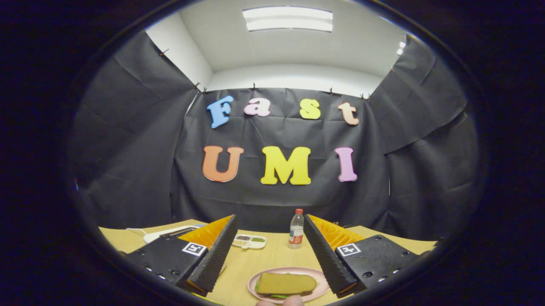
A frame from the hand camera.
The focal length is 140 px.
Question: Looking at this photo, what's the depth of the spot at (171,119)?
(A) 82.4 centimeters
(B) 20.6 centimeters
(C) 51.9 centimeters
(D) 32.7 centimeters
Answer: (A) 82.4 centimeters

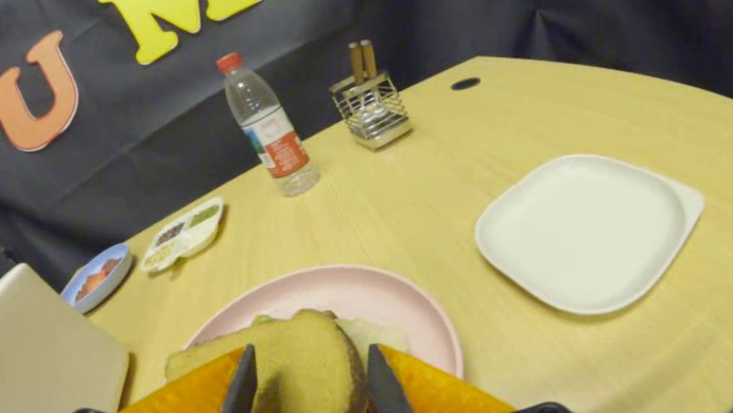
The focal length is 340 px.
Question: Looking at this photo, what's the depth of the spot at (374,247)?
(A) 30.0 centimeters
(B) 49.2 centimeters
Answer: (A) 30.0 centimeters

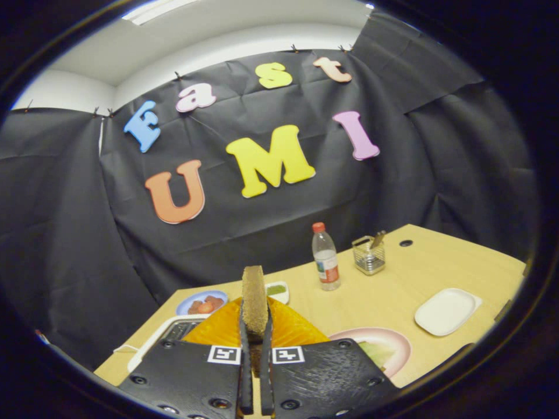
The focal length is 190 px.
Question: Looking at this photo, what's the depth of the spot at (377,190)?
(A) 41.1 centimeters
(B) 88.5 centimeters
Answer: (B) 88.5 centimeters

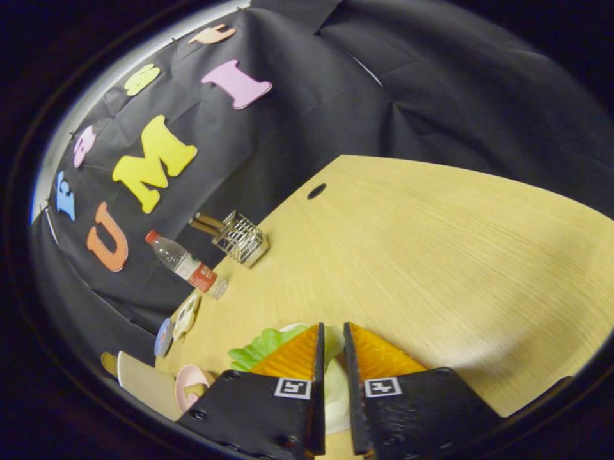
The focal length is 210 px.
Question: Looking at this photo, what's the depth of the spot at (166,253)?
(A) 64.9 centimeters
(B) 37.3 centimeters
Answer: (B) 37.3 centimeters

